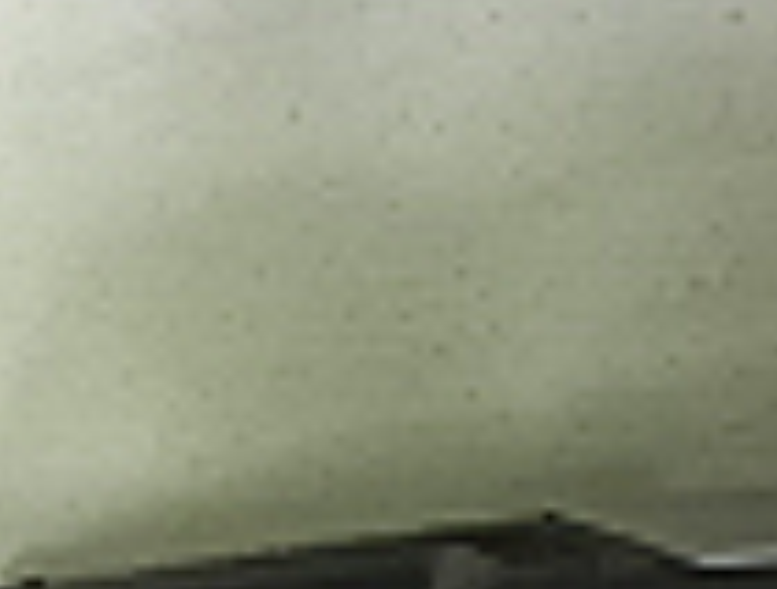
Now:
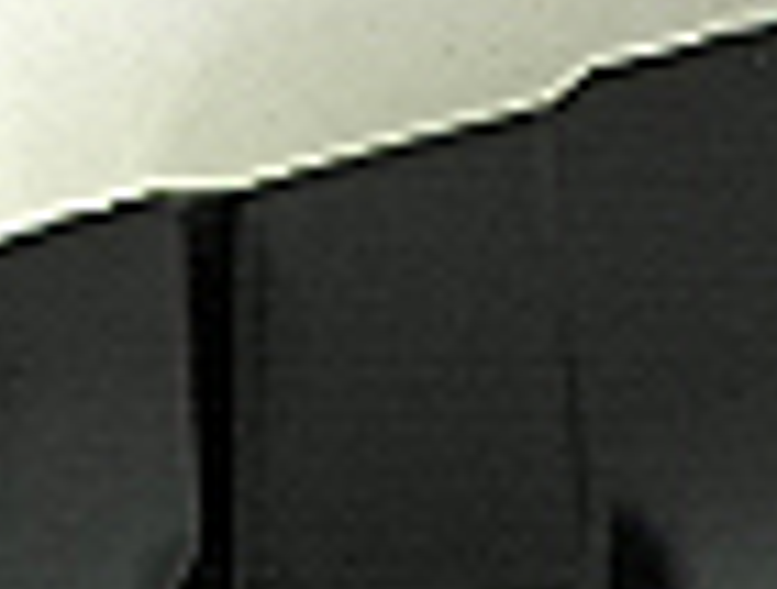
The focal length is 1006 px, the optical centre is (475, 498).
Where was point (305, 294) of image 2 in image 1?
out of view
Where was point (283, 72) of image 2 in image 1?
[147, 321]
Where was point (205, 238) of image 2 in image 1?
out of view
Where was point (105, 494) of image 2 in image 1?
out of view
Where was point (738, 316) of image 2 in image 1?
out of view
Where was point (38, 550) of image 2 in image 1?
out of view
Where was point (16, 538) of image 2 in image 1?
out of view
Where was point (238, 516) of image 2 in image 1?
out of view
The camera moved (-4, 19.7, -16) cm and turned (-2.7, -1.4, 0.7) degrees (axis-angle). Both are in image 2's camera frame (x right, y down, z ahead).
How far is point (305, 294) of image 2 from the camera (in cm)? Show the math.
Match in image 1: out of view, so can't triangulate
Estimated depth ≈ 52.9 cm
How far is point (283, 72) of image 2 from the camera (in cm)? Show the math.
Match in image 1: (147, 321)
Lens distortion: small
With the camera's turn undone = (147, 321) rotated by (2.7, 1.4, -0.7) degrees = (169, 277)
Parallax in y = 277 - 72 = 205 px
Pixels from centre = 277 - 498 = -221 px
Depth = (focal length * move down - pixels from centre * move ahead) / parallax = (1006 * 19.7 - (-221) * (-16)) / 205 = (19818.2 - 3536) / 205 = 16282.2 / 205 = 79.4 cm
